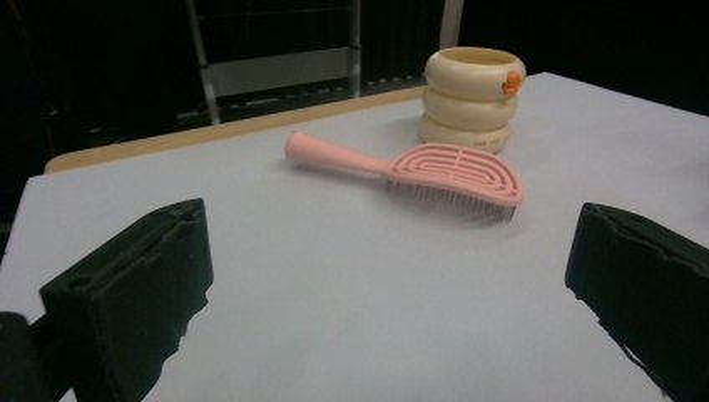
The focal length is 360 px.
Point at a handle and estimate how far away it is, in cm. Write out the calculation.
Location: (308, 149)
Endpoints: (286, 142), (380, 173)
Apparent span = sqrt((380 - 286)^2 + (173 - 142)^2) = 99 px
Actual span: about 9.9 cm
Distance from the camera = focal length * actual span / apparent span = 360 * 9.9 / 99 = 36.0 cm
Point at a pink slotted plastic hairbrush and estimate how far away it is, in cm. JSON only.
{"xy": [459, 178], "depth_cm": 30.3}
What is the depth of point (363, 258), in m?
0.272
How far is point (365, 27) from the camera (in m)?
2.268
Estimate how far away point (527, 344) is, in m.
0.214
